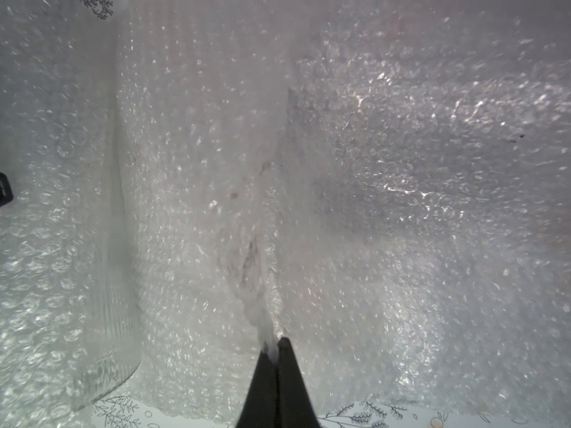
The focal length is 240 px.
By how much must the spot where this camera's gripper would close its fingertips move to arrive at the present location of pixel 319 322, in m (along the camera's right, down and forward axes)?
(0.032, 0.032, 0.104)

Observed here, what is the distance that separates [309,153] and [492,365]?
211 millimetres

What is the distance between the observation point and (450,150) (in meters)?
0.189

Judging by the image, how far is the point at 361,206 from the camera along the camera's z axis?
0.194m

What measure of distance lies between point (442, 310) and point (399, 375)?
0.061m

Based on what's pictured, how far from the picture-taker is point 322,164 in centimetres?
19.4

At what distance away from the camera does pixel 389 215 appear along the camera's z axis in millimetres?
193

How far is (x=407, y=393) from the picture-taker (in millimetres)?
199

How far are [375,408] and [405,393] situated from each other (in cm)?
2.7

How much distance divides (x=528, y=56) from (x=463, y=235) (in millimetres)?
128

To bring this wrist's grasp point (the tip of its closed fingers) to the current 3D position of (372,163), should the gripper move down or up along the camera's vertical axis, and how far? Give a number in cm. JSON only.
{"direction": "up", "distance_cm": 8.8}

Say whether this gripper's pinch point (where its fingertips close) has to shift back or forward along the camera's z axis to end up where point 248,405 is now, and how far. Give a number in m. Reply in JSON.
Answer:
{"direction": "back", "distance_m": 0.031}

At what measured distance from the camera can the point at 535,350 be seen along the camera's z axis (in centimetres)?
19.2

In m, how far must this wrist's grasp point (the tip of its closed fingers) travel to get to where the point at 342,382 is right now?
0.142

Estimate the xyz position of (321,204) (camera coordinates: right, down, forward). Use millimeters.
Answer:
(29, -7, 195)

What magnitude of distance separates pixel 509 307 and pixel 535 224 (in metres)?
0.062

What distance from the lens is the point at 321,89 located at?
7.55 inches

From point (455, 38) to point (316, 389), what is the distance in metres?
0.279

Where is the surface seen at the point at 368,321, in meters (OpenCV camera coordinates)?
(0.066, 0.081, 0.197)

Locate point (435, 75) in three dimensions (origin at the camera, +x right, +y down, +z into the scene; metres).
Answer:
(0.112, -0.097, 0.187)

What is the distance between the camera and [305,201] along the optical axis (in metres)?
0.196

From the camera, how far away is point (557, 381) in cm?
19.2
